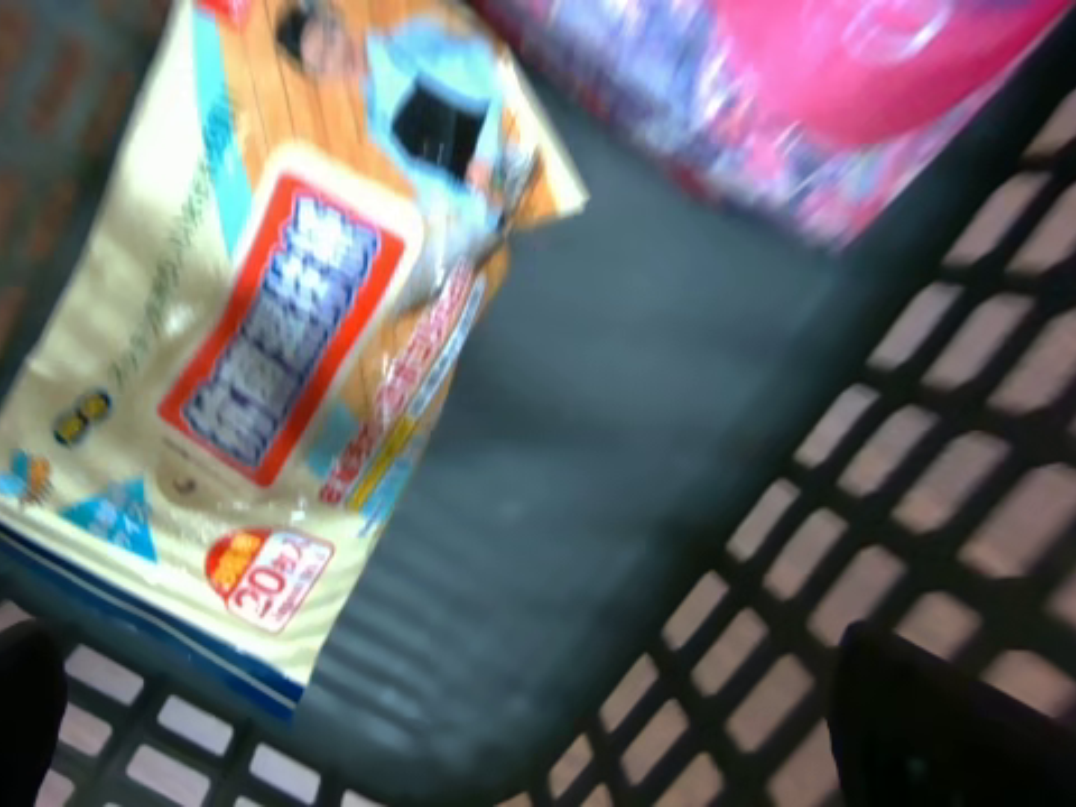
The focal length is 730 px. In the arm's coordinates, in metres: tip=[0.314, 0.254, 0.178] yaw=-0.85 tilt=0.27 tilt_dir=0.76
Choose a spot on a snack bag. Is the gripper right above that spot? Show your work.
Snack bag: pixel (189, 471)
Where the gripper would land: (436, 430)
Offset right in the image ≈ -0.074 m
Offset up in the image ≈ -0.010 m
Image right, in the arm's axes = (cos(yaw), sin(yaw)) = (cos(-0.85), sin(-0.85)) = (0.660, -0.751)
Image up, in the arm's axes = (-sin(yaw), cos(yaw)) = (0.751, 0.660)
Move = offset right × image right + offset up × image up = -0.074 × (0.660, -0.751) + (-0.010) × (0.751, 0.660) = (-0.056, 0.049) m
Target = tip + move = (0.314, 0.254) + (-0.056, 0.049) = (0.258, 0.303) m
Distance to move = √((-0.056)² + 0.049²) = 0.074 m
Lined up (within 0.02 m)? 0.074 ≥ 0.02, so no
